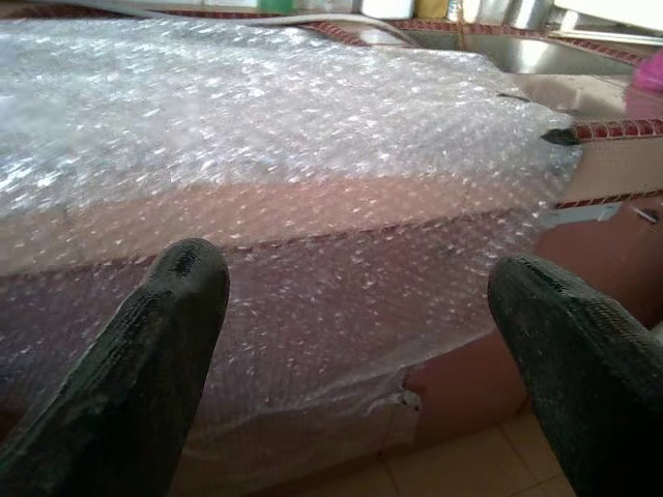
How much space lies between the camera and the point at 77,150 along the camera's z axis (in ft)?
0.717

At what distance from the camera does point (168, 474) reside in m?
0.071

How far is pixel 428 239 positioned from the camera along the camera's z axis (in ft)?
1.094

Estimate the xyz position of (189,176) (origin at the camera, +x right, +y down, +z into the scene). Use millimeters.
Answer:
(-82, -40, 235)

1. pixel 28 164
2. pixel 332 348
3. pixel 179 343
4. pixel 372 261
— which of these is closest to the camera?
pixel 179 343

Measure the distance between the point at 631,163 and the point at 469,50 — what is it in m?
0.533

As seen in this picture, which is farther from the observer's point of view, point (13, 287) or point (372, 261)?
point (372, 261)

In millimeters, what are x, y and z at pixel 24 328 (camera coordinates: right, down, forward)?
(-208, 55, 277)

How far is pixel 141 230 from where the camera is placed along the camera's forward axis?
24.8 cm

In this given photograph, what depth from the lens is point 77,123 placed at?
22.7cm

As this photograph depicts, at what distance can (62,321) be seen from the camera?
0.926ft

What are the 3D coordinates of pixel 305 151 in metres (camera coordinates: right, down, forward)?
(-0.018, -0.058, 0.255)

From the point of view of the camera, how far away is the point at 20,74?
0.247 m

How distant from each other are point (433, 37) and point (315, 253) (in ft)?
2.170

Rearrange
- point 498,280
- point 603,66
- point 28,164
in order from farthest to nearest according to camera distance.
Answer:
point 603,66 → point 28,164 → point 498,280

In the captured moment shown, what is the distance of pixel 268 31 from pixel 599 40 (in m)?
0.782

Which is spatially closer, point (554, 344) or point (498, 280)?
point (554, 344)

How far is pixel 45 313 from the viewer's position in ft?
0.892

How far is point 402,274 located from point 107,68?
0.852ft

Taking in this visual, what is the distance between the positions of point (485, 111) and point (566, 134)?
0.228 feet

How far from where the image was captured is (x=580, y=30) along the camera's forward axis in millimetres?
836

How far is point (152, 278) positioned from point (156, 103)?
0.664 feet

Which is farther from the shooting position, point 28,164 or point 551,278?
point 28,164
